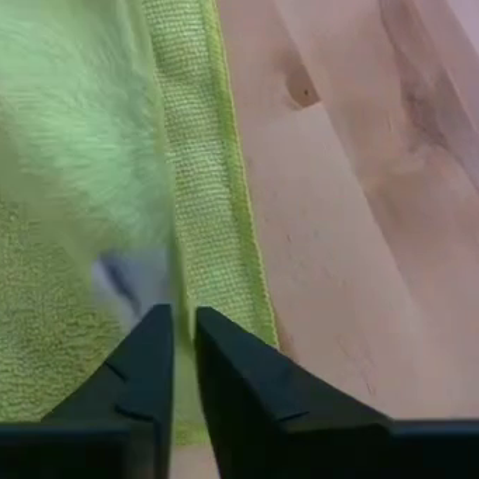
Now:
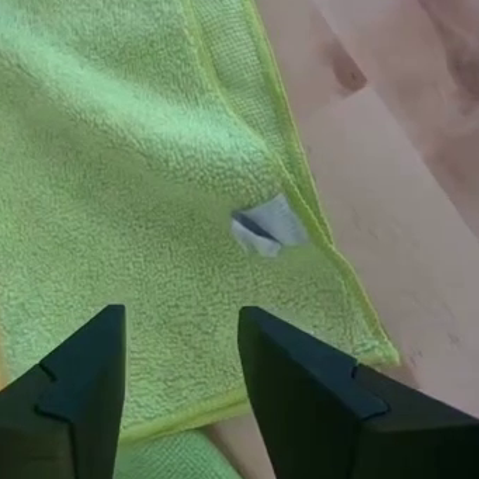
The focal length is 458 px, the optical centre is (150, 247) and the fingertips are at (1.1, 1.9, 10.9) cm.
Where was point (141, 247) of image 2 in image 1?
[43, 250]
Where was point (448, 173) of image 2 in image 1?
[388, 211]
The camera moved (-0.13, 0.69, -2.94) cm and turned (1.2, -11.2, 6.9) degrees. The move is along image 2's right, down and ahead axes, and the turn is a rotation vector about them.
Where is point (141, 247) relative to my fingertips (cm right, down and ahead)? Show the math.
In image 1: (43, 250)
Lens distortion: small
Corrected for the turn = (43, 250) rotated by (-1.2, 11.2, -6.9) degrees = (136, 267)
Parallax in y = 267 − 247 = 20 px
Pixels from centre = 267 − 247 = 20 px
Depth = (focal length × move down − pixels from centre × move ahead) ÷ parallax = (458 × 0.69 − 20 × (-2.94)) ÷ 20 = (316.02 − (-58.8)) ÷ 20 = 374.82 ÷ 20 = 18.7 cm
Right of the camera = (x − centre x) × depth ÷ focal length = (141 − 150) × 18.7 ÷ 458 = -0.4 cm
Down from the camera = (y − centre y) × depth ÷ focal length = (247 − 247) × 18.7 ÷ 458 = 0.0 cm
From the fingertips = (right, down, depth) − fingertips = (-0.4, 0.0, 18.7) − (1.1, 1.9, 10.9) = (-1.5, -1.9, 7.8) cm
Between the fingers? no
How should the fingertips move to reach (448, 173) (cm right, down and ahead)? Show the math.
In image 1: (388, 211)
Lens distortion: small
Corrected for the turn = (388, 211) rotated by (-1.2, 11.2, -6.9) degrees = (509, 179)
Parallax in x = 509 − 448 = 61 px
Pixels from centre = 509 − 150 = 359 px
Depth = (focal length × move right − pixels from centre × move ahead) ÷ parallax = (458 × (-0.13) − 359 × (-2.94)) ÷ 61 = (-59.54 − (-1055.46)) ÷ 61 = 995.92 ÷ 61 = 16.3 cm
Right of the camera = (x − centre x) × depth ÷ focal length = (448 − 150) × 16.3 ÷ 458 = 10.6 cm
Down from the camera = (y − centre y) × depth ÷ focal length = (173 − 247) × 16.3 ÷ 458 = -2.6 cm
From the fingertips = (right, down, depth) − fingertips = (10.6, -2.6, 16.3) − (1.1, 1.9, 10.9) = (9.5, -4.5, 5.4) cm
Between the fingers? no
